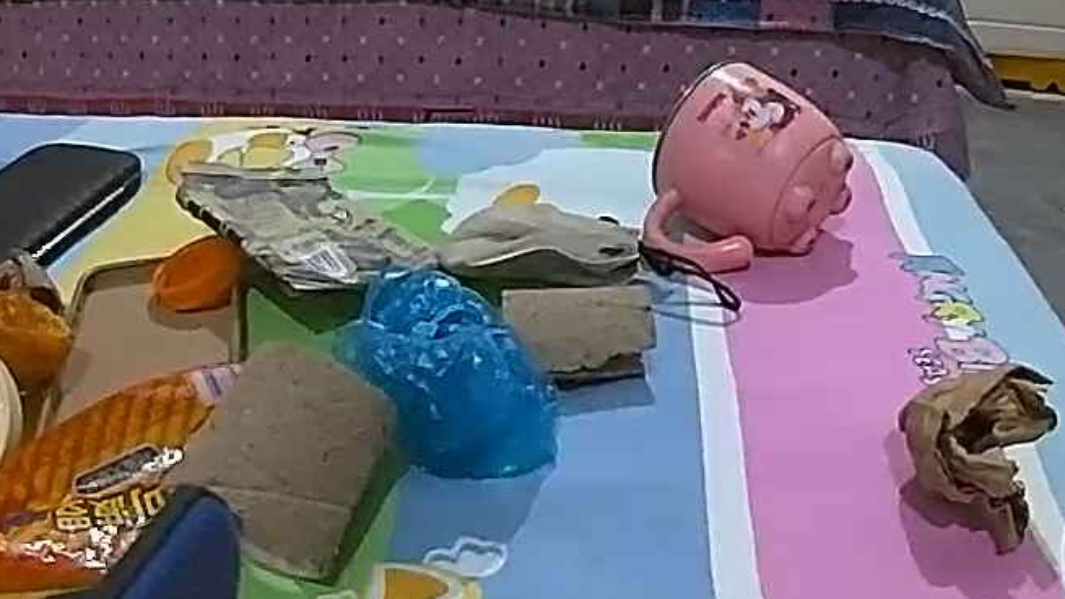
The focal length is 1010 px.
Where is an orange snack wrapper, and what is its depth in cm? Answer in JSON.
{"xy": [78, 487], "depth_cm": 26.9}
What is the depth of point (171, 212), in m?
0.468
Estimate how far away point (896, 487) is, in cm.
31.0
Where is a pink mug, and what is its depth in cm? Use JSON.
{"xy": [747, 163], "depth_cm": 43.8}
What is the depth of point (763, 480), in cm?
31.3
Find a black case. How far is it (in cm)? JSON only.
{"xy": [43, 201], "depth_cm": 43.4}
